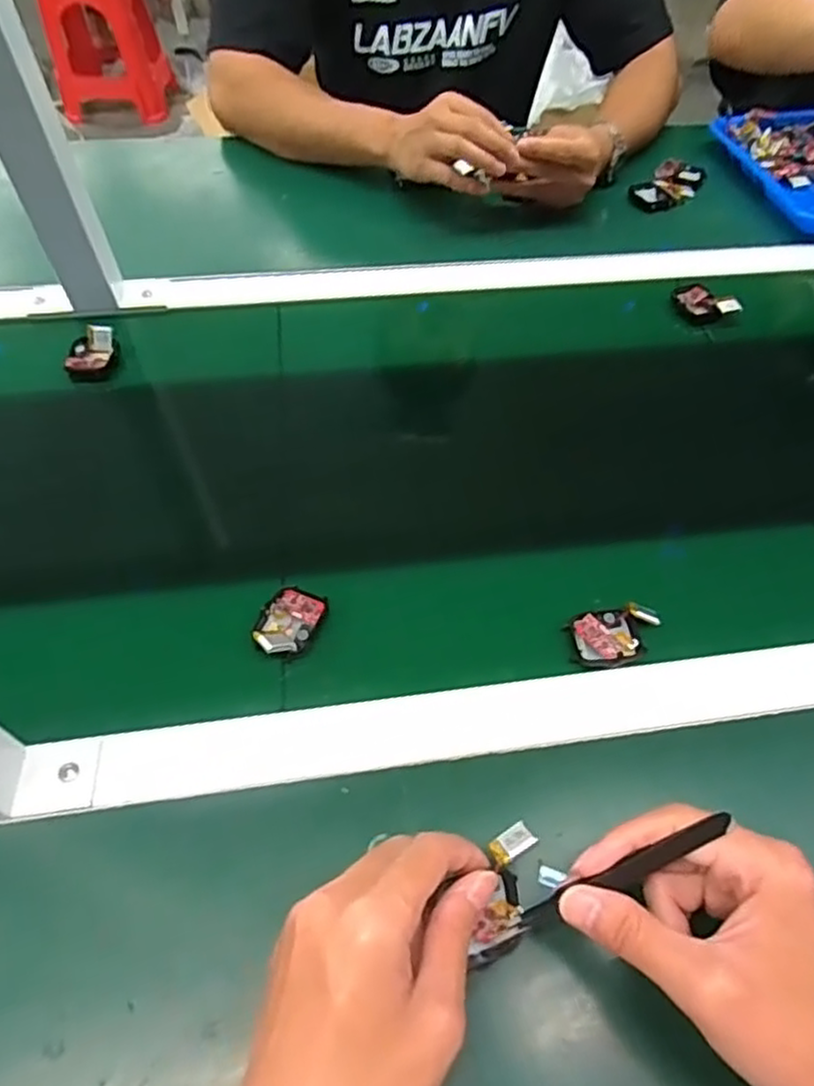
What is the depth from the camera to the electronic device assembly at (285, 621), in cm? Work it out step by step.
Edges: (303, 590), (269, 655)
Physical size across the line of sight ≈ 4.6 cm
Size in the image = √((303 − 269)² + (655 − 590)²) = 73 px
Focal length ≈ 700 px
Depth = focal length × physical size / size in the image = 700 × 4.6 / 73 = 44.1 cm
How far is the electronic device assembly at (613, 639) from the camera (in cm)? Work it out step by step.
Edges: (571, 641), (660, 623)
Physical size across the line of sight ≈ 5.8 cm
Size in the image = √((660 − 571)² + (641 − 623)²) = 91 px
Depth = focal length × physical size / size in the image = 700 × 5.8 / 91 = 44.6 cm
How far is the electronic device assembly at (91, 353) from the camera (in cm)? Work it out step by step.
Edges: (91, 324), (91, 381)
Physical size across the line of sight ≈ 4.7 cm
Size in the image = 381 − 324 = 57 px
Depth = focal length × physical size / size in the image = 700 × 4.7 / 57 = 57.7 cm
